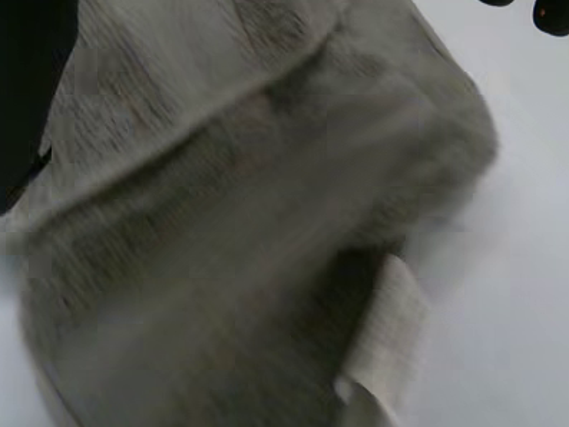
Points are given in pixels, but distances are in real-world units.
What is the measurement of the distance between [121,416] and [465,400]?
0.12 meters

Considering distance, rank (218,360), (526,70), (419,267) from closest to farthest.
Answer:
(218,360), (419,267), (526,70)

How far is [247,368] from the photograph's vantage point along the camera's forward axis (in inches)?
7.09

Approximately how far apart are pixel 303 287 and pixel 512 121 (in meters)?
0.20

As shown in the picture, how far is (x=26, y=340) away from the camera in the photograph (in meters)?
0.17

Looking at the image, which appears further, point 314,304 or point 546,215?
point 546,215

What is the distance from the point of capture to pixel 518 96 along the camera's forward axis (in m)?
0.35

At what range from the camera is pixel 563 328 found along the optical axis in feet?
0.79

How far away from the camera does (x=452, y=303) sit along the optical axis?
22.8 cm

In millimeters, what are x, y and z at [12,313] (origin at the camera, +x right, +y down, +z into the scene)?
(-81, 29, 177)

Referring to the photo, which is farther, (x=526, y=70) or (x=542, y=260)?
(x=526, y=70)

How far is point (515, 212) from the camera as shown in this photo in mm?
276

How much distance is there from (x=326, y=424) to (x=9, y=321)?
10.0cm

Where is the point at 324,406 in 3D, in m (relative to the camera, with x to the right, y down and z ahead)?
(0.013, 0.061, 0.184)

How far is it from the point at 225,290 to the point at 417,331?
7.6 centimetres

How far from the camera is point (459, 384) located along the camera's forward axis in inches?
8.13

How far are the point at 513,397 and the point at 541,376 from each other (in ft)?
0.06

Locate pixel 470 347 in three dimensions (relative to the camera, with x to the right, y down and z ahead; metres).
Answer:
(0.072, 0.051, 0.218)

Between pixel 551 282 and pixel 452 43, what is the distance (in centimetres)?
17.9

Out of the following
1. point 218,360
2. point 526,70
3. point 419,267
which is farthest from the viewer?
point 526,70

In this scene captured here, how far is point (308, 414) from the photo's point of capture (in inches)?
7.14

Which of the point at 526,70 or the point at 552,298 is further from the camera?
the point at 526,70

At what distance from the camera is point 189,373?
0.577 ft
